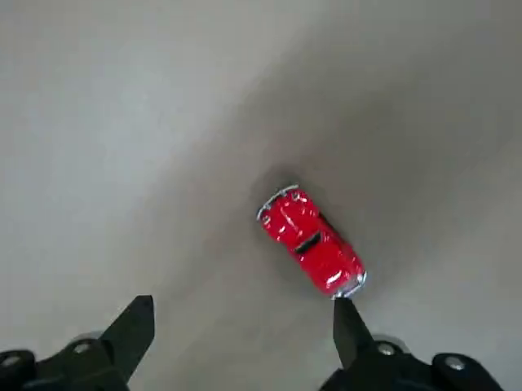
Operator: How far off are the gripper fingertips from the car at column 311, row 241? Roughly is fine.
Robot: 0.11 m.
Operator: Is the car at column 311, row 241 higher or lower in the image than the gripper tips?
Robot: Higher.
